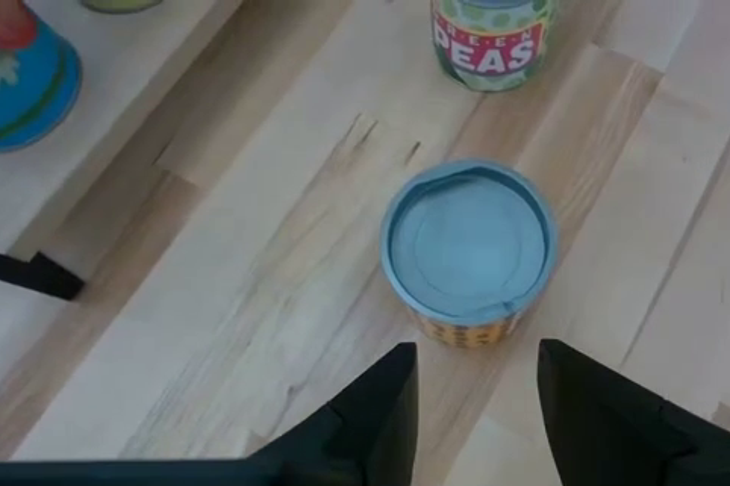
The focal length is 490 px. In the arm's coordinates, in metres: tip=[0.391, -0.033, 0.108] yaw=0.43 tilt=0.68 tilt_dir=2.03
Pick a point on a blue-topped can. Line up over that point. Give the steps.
Blue-topped can: pixel (11, 62)
Spot straight below the gripper: (462, 403)
Gap right in the image ~ -0.178 m
Gap up in the image ~ 0.125 m
Image right, in the arm's axes = (cos(yaw), sin(yaw)) = (cos(0.43), sin(0.43)) = (0.909, 0.417)
Image up, in the arm's axes = (-sin(yaw), cos(yaw)) = (-0.417, 0.909)
Move = gap right * image right + gap up * image up = -0.178 * (0.909, 0.417) + 0.125 * (-0.417, 0.909) = (-0.214, 0.039) m
Goal = tip + move = (0.391, -0.033) + (-0.214, 0.039) = (0.177, 0.006) m
Distance to move = sqrt((-0.214)**2 + 0.039**2) = 0.218 m
Lined up already (within 0.02 m)? 0.218 >= 0.02, so no
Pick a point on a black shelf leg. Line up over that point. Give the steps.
Black shelf leg: pixel (38, 274)
Spot straight below the gripper: (462, 403)
Gap right in the image ~ -0.192 m
Gap up in the image ~ 0.055 m
Image right, in the arm's axes = (cos(yaw), sin(yaw)) = (cos(0.43), sin(0.43)) = (0.909, 0.417)
Image up, in the arm's axes = (-sin(yaw), cos(yaw)) = (-0.417, 0.909)
Move = gap right * image right + gap up * image up = -0.192 * (0.909, 0.417) + 0.055 * (-0.417, 0.909) = (-0.197, -0.030) m
Goal = tip + move = (0.391, -0.033) + (-0.197, -0.030) = (0.194, -0.063) m
Distance to move = sqrt((-0.197)**2 + (-0.030)**2) = 0.199 m
Lined up already (within 0.02 m)? 0.199 >= 0.02, so no
